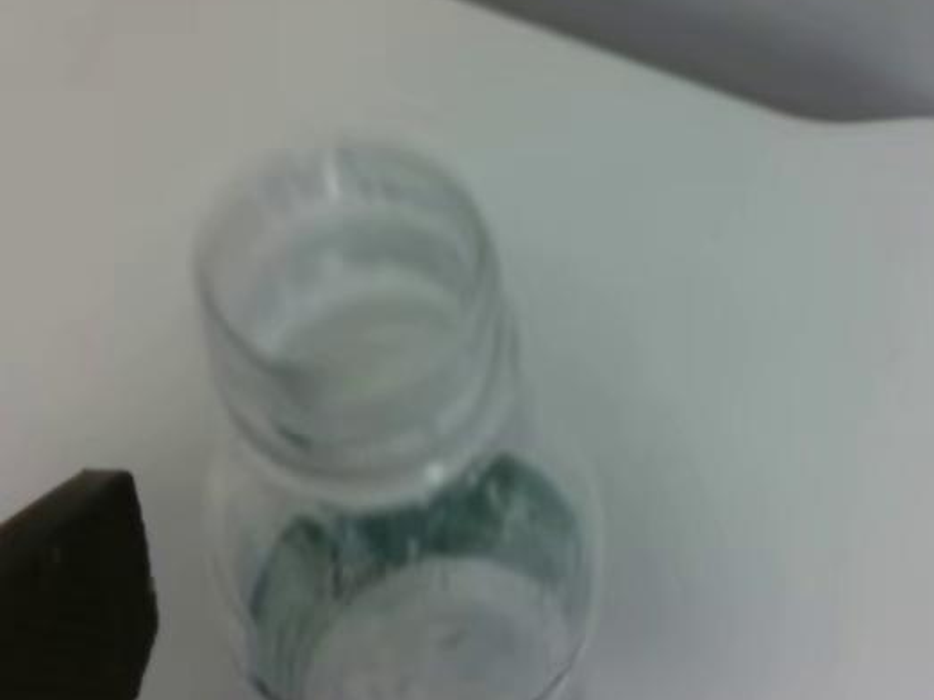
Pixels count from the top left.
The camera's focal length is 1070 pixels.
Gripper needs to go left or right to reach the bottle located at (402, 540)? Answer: left
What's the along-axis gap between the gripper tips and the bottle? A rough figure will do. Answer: 123 millimeters
